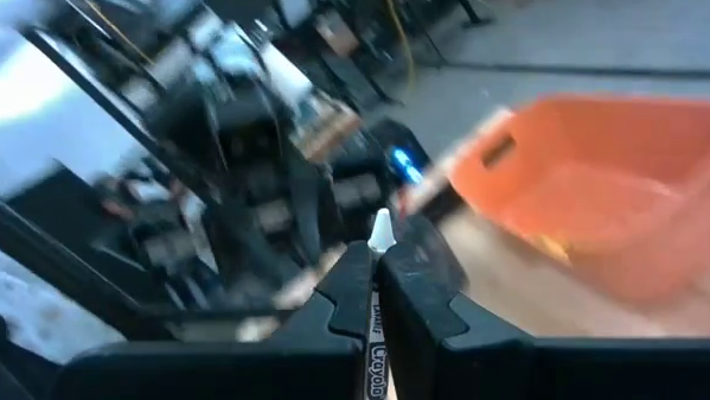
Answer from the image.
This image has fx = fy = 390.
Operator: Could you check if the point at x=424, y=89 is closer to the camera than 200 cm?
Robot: no
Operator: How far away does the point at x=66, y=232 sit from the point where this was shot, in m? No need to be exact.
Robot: 3.03 m
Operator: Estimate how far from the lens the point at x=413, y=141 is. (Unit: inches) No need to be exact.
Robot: 82 in
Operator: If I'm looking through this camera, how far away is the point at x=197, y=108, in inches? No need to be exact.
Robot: 12 in
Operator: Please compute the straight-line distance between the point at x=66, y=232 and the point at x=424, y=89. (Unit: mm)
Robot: 3410 mm
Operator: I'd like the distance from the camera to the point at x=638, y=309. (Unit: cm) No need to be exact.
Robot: 37 cm
